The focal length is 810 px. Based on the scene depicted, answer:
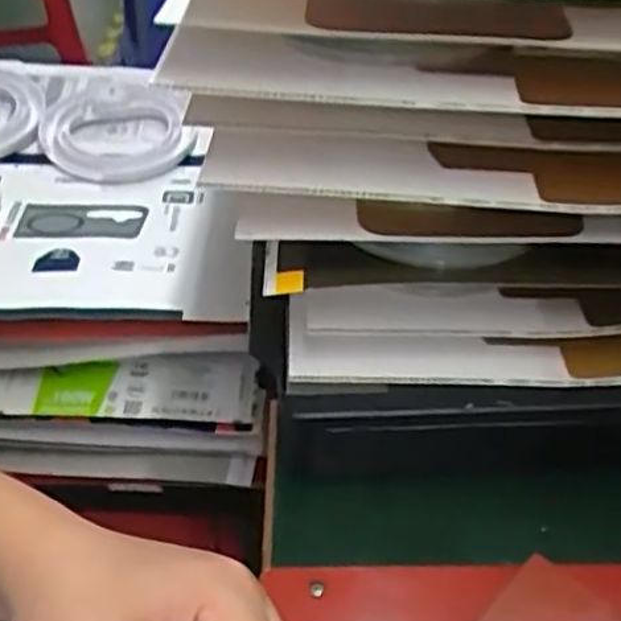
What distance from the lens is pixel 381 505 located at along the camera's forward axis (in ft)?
1.463

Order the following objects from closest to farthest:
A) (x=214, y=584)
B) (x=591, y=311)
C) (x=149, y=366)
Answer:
(x=214, y=584) → (x=591, y=311) → (x=149, y=366)

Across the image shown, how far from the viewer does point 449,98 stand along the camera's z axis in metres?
0.331

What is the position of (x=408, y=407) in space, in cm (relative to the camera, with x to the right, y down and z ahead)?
(4.9, 4.8, 39.6)

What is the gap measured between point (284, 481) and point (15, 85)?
1.658 feet

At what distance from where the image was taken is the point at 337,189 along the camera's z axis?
0.350 meters

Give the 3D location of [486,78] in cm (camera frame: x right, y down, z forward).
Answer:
(7.3, -9.5, 34.2)

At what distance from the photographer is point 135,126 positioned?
77.4 cm

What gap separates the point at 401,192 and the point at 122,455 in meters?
0.396

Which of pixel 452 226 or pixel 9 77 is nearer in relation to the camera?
pixel 452 226

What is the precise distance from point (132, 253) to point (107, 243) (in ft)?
0.074

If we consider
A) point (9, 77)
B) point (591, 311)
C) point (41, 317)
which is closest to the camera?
point (591, 311)

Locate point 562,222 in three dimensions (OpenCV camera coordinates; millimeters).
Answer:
(111, -38, 355)

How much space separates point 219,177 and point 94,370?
0.334 m

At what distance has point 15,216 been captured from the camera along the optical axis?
67.6 cm

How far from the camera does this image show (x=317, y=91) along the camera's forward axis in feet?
1.067

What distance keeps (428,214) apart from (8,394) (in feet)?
1.340

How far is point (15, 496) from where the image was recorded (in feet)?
1.112

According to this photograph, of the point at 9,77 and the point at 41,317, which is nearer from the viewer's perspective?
the point at 41,317

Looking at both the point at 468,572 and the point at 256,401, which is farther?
the point at 256,401

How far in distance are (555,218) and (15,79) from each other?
0.593 meters

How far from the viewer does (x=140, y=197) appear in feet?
2.296

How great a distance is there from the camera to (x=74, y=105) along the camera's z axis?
2.511ft
